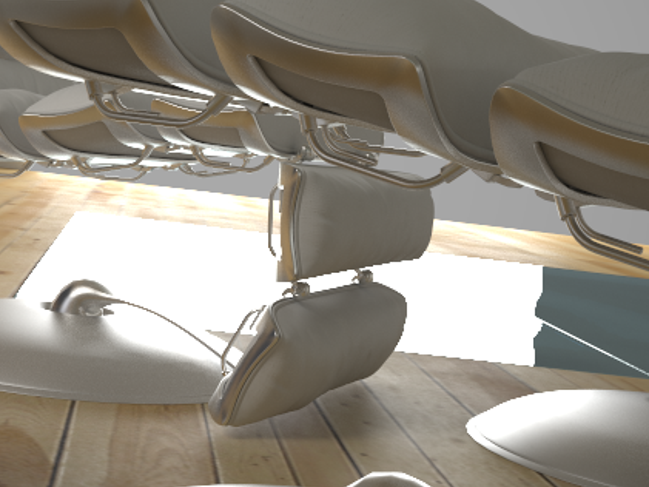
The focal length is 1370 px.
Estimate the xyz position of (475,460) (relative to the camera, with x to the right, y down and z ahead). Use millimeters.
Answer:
(167, 238, 1562)

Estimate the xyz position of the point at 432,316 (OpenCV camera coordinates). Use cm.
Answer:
(22, 15, 288)

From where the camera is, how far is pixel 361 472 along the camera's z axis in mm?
1430

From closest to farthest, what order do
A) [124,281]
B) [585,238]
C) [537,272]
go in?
1. [585,238]
2. [124,281]
3. [537,272]

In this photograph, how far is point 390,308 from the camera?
6.22 ft

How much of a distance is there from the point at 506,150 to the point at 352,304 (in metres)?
1.13

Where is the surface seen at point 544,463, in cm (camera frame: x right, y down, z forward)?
(24, 24, 155)

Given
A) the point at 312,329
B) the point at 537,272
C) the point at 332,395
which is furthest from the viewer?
the point at 537,272

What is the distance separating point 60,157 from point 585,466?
27.5 inches

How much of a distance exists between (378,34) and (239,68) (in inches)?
3.6

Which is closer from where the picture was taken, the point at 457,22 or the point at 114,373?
the point at 457,22

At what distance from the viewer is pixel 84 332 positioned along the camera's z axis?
172cm

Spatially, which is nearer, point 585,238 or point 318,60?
point 318,60

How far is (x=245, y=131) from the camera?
4.88 feet

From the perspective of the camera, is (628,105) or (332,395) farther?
(332,395)

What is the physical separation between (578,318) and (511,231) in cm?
393

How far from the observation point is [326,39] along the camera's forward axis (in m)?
0.66

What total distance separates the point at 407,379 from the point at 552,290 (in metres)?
1.93

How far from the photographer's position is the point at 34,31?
779mm

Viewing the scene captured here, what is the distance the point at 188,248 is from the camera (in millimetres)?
3730

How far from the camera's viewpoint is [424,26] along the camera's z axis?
66 centimetres

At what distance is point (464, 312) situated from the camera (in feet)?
10.0

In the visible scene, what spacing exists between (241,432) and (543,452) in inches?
13.3
